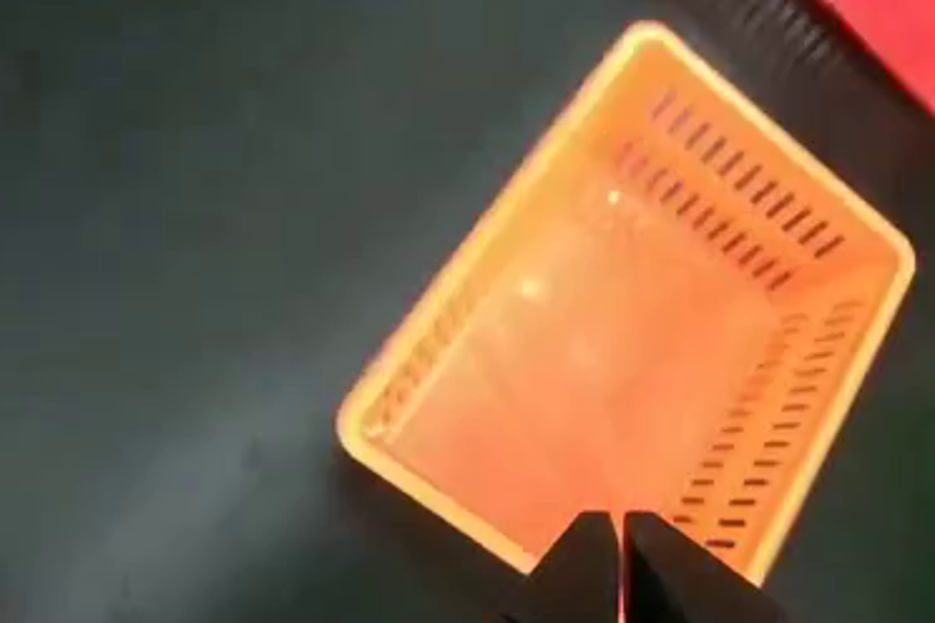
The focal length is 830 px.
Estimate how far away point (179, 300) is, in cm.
22.8
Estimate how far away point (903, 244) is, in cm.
24.2
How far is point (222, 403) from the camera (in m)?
0.228
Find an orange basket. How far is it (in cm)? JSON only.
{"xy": [622, 362], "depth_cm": 27.0}
